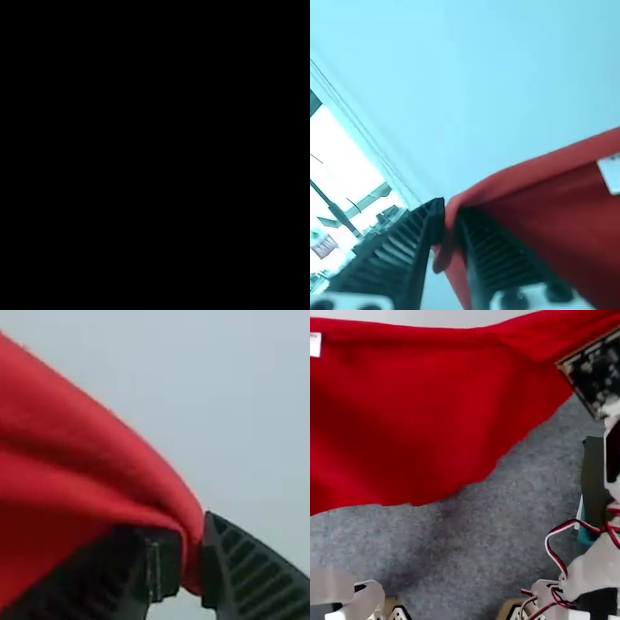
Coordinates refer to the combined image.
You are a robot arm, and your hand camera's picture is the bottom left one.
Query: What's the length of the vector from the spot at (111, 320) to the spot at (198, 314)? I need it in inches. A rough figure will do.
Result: The actual distance between the spot at (111, 320) and the spot at (198, 314) is close to 2 inches.
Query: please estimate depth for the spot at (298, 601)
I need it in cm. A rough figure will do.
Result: In this image, the depth of the spot at (298, 601) is roughly 10 centimetres.
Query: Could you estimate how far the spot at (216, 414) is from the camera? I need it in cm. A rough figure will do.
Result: From where the picture was taken, the spot at (216, 414) is about 41 centimetres away.
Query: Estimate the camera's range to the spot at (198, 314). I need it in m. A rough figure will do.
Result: In camera coordinates, the spot at (198, 314) has a depth of 0.40 metres.
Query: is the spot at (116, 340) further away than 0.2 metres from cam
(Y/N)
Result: Y
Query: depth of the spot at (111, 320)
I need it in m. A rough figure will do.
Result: The camera is separated from the spot at (111, 320) by 0.41 metres.
